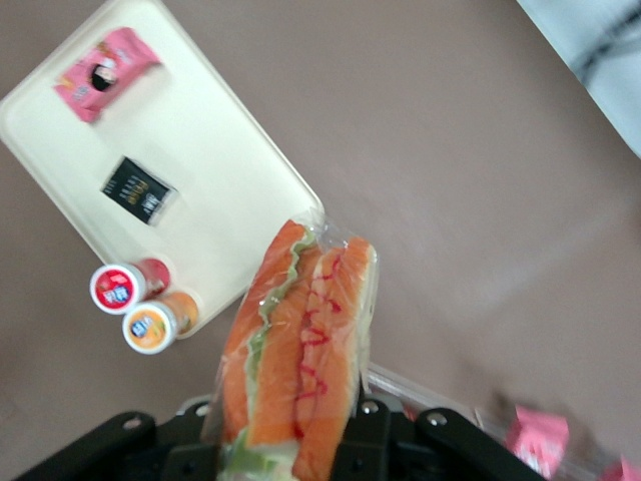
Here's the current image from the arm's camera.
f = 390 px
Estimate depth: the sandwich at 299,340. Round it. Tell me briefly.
Estimated at 13 cm.

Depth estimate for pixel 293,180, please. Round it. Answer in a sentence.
The depth is 48 cm.

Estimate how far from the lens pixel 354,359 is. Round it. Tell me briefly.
About 12 cm from the camera.

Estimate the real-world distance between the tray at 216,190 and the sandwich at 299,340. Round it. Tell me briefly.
Somewhere around 39 cm.

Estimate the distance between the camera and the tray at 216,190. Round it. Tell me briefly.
Roughly 48 cm from the viewpoint.

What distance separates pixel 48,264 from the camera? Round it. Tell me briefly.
Maybe 50 cm.

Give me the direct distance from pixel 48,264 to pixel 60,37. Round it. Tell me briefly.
Roughly 29 cm.

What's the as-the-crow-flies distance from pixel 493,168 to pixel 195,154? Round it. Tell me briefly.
37 cm or so.

